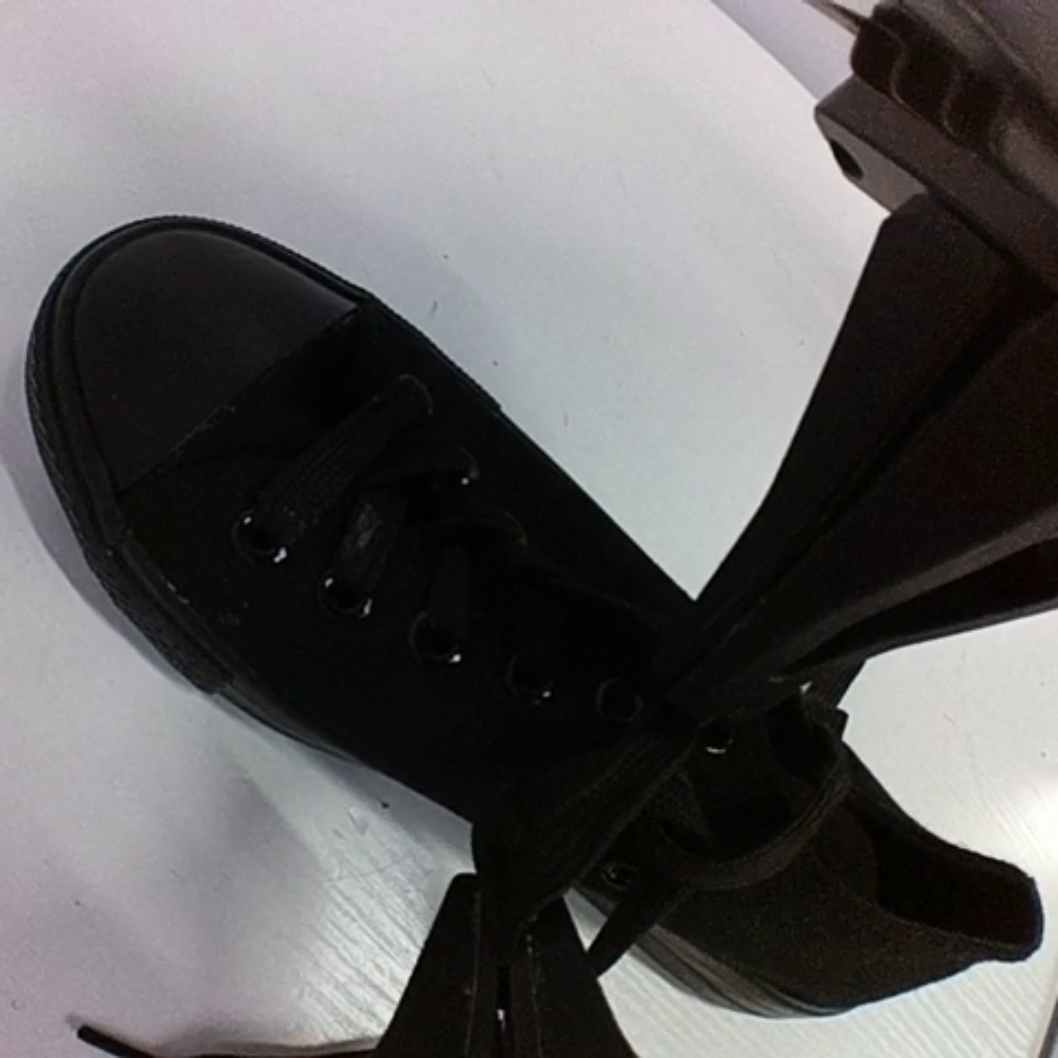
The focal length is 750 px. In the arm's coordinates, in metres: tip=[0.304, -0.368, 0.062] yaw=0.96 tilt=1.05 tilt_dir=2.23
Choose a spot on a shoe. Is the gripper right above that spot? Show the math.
Shoe: at (300, 501)
Where the gripper would land: (379, 898)
Error right in the image ≈ -0.034 m
Error up in the image ≈ 0.057 m
Image right, in the arm's axes = (cos(yaw), sin(yaw)) = (cos(0.96), sin(0.96)) = (0.574, 0.819)
Image up, in the arm's axes = (-sin(yaw), cos(yaw)) = (-0.819, 0.574)
Move = error right * image right + error up * image up = -0.034 * (0.574, 0.819) + 0.057 * (-0.819, 0.574) = (-0.066, 0.005) m
Goal = tip + move = (0.304, -0.368) + (-0.066, 0.005) = (0.238, -0.363) m
Distance to move = sqrt((-0.066)^2 + 0.005^2) = 0.066 m
Lined up (within 0.02 m)? 0.066 >= 0.02, so no
